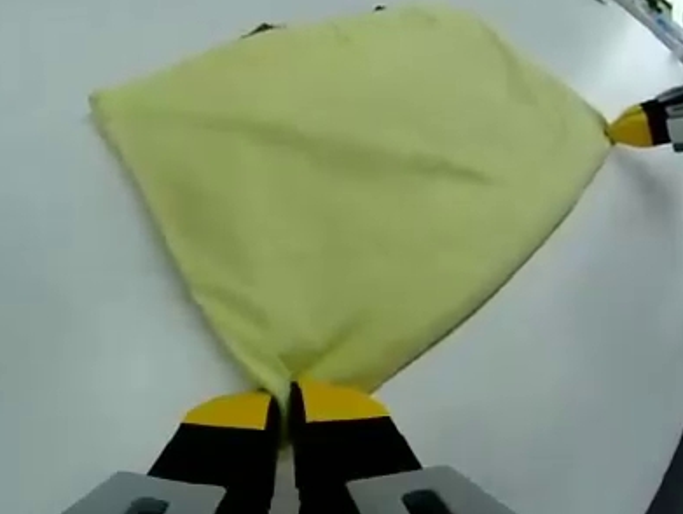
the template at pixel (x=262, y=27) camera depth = 23.4 centimetres.
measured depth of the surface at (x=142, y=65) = 19.5 centimetres.
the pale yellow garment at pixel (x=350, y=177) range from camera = 16.8 centimetres.
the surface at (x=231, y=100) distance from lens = 17.4 centimetres.
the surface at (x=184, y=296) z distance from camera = 13.5 centimetres.
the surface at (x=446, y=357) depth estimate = 14.5 centimetres.
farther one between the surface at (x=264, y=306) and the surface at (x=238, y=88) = The surface at (x=238, y=88).
